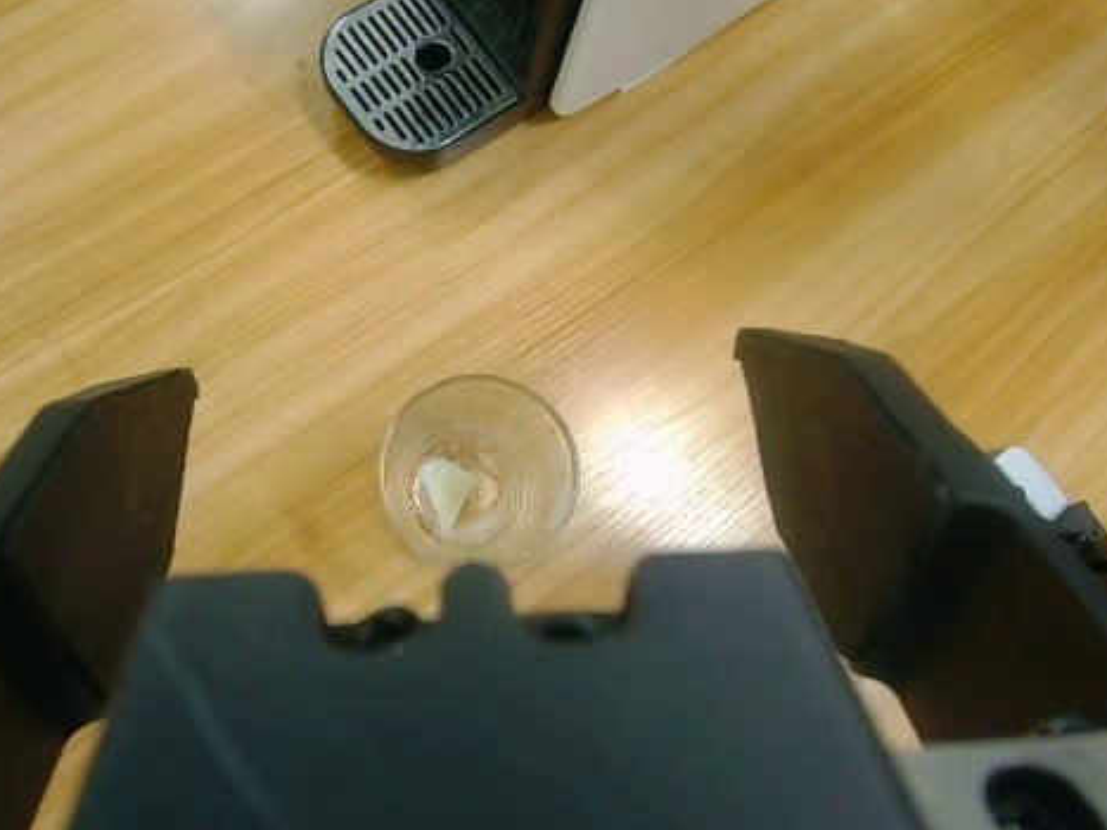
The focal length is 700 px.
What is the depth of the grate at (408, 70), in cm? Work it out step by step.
Real size ≈ 8.3 cm
Edge pixels: (362, 8), (460, 139)
Size in pixels = sqrt((460 - 362)^2 + (139 - 8)^2) = 164 px
Depth = focal length * real size / size in pixels = 700 * 8.3 / 164 = 35.4 cm
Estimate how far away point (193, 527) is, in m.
0.316
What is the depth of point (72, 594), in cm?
8.5
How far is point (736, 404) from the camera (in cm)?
35.5
